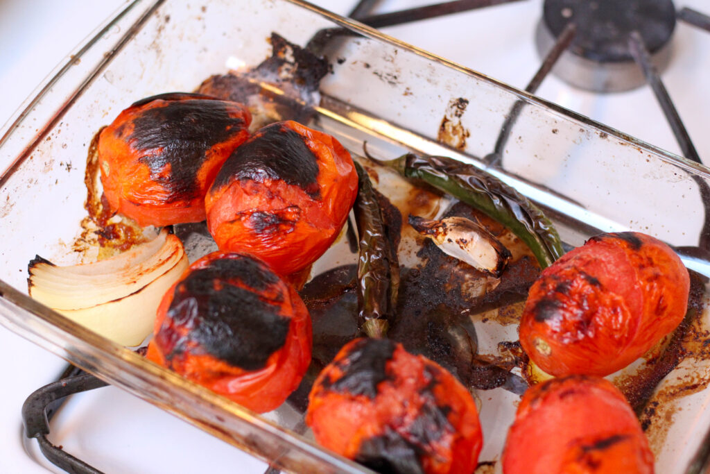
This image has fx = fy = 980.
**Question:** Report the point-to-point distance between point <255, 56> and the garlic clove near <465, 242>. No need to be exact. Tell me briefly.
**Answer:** Just about 14 centimetres.

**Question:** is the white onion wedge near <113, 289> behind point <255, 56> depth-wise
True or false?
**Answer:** false

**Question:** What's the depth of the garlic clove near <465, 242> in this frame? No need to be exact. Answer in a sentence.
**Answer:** Its depth is about 37 centimetres.

